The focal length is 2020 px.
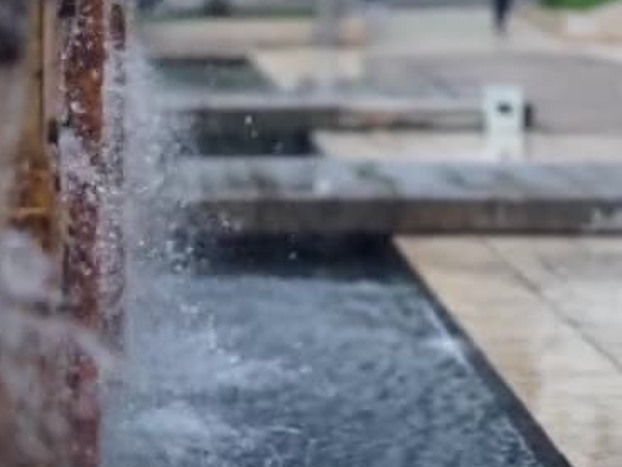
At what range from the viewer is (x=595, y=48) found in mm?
26000

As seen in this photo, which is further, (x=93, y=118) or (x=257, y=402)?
(x=257, y=402)

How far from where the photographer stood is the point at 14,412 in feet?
8.27

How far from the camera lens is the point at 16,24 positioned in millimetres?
2311

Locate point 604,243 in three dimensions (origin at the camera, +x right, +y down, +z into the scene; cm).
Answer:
(150, 5, 1034)

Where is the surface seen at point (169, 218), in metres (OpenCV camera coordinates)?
(-0.71, -0.08, 10.10)

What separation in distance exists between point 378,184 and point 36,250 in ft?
26.0

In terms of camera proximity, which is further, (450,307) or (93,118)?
(450,307)

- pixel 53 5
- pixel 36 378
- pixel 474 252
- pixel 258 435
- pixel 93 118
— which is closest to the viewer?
pixel 36 378

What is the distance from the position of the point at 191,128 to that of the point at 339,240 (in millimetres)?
4168

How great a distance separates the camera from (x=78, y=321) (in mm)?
4397

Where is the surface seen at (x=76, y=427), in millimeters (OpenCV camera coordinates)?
(-457, 378, 3947)

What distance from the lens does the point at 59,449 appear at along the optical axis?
2890mm

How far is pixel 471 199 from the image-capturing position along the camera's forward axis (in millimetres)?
10540

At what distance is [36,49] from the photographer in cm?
353

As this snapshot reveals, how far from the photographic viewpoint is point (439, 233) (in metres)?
10.5

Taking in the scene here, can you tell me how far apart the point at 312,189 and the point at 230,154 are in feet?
14.6

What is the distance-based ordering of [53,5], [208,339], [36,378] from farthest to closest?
[208,339] → [53,5] → [36,378]

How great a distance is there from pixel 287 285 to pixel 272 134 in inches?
232

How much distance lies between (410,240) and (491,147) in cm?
473

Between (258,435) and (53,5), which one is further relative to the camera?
(258,435)

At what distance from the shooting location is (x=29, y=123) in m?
3.43

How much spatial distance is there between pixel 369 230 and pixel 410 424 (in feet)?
11.5
